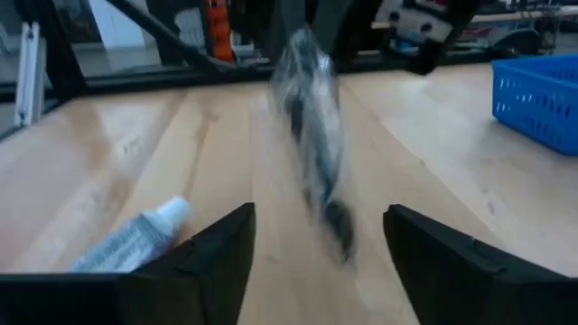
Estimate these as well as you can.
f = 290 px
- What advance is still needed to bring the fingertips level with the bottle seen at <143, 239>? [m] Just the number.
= 0.038
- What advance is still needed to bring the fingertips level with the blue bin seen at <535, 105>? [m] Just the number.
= 0.158
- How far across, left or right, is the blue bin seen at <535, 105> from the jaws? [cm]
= right: 20.2
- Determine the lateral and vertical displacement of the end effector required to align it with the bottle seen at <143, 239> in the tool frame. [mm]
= left: 91 and down: 39
